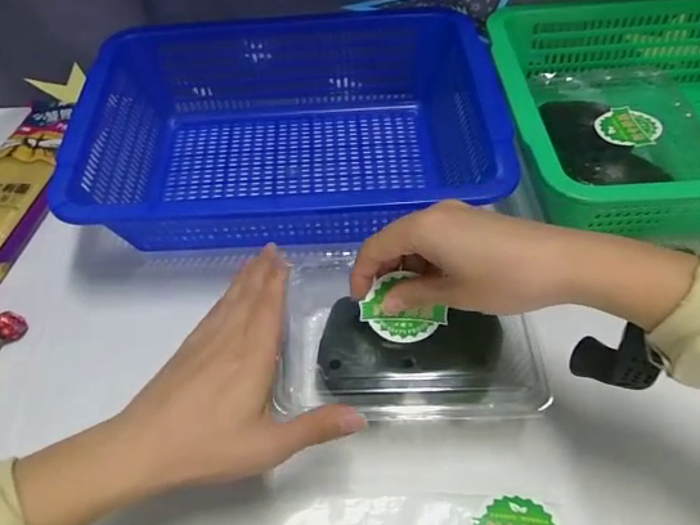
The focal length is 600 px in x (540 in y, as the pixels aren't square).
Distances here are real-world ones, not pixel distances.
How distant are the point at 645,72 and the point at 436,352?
1.172ft

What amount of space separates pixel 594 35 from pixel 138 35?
437 mm

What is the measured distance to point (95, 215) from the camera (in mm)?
435

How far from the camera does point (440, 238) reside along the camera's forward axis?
32.8cm

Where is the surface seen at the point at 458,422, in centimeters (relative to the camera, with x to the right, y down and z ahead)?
(7.3, 12.0, 42.5)

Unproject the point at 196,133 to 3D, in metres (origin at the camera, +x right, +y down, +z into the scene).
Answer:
(-0.160, -0.148, 0.612)

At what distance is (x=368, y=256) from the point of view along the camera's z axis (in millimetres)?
365

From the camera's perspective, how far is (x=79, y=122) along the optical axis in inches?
18.86

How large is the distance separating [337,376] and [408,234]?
0.130 meters

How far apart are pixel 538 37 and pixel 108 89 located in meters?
0.408

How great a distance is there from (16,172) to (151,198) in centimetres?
13.6

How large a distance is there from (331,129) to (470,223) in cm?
32.6

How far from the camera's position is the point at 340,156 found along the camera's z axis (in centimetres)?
58.5

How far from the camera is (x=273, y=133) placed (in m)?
0.610

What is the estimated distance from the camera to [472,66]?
50.2 cm

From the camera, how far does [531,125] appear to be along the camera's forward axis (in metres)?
0.452

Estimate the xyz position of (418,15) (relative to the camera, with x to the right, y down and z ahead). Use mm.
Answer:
(64, -256, 555)

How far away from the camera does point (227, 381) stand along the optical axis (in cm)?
33.5
